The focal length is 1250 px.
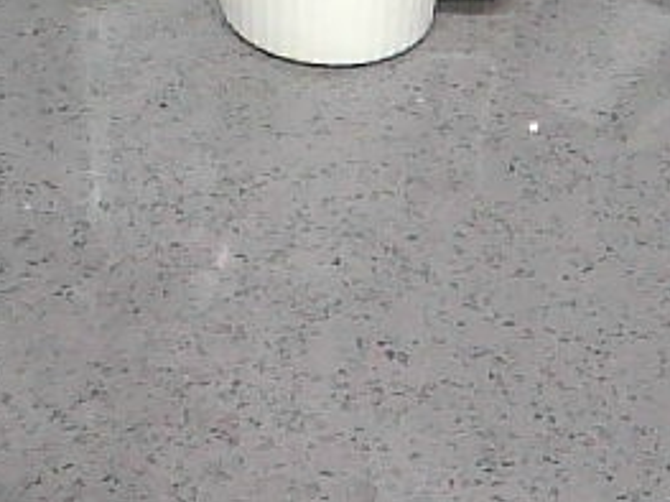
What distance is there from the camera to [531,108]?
419 millimetres

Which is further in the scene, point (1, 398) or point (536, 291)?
point (536, 291)

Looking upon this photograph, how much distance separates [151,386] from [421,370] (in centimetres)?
6.9

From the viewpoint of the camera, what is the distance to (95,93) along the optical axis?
0.409m

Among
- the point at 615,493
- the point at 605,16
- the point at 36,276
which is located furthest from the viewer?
the point at 605,16

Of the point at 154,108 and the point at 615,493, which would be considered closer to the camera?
the point at 615,493

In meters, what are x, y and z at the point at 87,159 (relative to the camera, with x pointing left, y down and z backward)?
(0.074, -0.027, -0.383)

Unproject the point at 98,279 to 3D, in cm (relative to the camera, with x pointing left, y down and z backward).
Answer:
(6.4, 0.8, -34.4)

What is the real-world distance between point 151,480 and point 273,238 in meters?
0.093

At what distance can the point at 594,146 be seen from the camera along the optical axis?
0.405m

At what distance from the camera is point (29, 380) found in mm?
314

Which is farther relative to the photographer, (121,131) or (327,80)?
(327,80)

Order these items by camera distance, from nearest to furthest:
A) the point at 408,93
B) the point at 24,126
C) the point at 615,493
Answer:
1. the point at 615,493
2. the point at 24,126
3. the point at 408,93

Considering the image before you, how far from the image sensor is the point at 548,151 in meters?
0.401

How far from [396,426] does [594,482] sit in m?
0.050

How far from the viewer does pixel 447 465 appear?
11.80 inches

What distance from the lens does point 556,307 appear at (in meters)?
0.346

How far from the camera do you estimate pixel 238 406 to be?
31.1 centimetres

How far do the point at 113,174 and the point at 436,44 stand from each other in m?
0.133

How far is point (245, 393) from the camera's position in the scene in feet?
1.029

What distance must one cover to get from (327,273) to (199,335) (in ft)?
0.139

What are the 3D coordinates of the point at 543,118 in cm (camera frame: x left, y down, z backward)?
(-6.9, -4.4, -41.6)

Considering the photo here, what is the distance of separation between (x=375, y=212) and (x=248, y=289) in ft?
0.167
